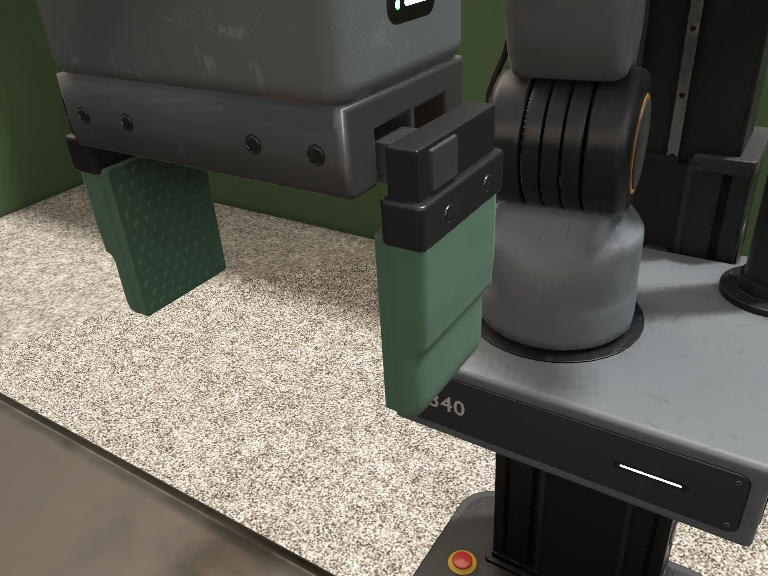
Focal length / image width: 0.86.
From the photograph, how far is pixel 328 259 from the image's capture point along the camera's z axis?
2.63 meters

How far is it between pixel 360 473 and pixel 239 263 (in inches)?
49.61

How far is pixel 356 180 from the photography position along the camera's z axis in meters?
0.14

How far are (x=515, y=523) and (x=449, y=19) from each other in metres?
1.01

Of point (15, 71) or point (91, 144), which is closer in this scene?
point (91, 144)

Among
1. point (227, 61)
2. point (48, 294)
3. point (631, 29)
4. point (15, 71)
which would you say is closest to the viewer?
point (227, 61)

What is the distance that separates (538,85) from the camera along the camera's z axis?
1.631 feet

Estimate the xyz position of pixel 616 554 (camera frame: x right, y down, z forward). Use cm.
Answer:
(33.5, 38.4, 95.8)

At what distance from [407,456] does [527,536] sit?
657mm

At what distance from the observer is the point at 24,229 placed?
3.08 m

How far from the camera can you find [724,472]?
0.46m

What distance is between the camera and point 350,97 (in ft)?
0.43

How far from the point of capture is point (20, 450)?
28.92 inches

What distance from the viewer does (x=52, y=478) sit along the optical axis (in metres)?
0.69

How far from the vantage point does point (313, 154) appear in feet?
0.46

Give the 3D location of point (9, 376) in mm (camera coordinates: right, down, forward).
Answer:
(-1174, 277, 2085)

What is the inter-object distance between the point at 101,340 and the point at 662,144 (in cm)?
201.1

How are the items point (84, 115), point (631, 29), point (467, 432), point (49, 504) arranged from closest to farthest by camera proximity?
point (84, 115) → point (631, 29) → point (467, 432) → point (49, 504)

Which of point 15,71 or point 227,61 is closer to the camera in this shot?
point 227,61

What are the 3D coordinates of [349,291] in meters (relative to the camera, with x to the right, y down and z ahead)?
(-0.125, 0.013, 2.405)

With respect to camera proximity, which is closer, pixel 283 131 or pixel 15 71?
pixel 283 131

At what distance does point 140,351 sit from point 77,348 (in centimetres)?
22.5

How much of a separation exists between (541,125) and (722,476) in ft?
0.91
